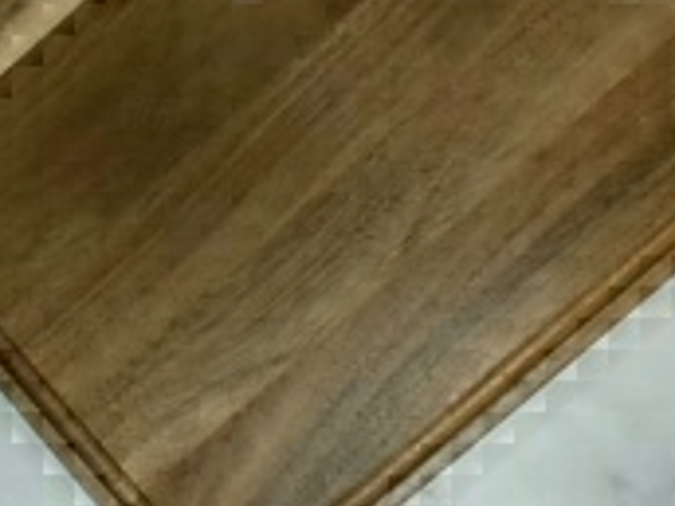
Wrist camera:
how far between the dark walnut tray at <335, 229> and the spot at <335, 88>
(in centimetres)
5.3cm

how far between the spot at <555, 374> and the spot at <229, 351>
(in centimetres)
11.9cm

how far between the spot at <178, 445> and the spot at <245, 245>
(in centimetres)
7.9cm

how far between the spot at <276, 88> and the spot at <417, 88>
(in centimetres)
5.2cm

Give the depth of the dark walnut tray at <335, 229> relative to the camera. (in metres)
I'd say 0.452m.

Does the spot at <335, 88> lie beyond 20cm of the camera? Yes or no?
Yes

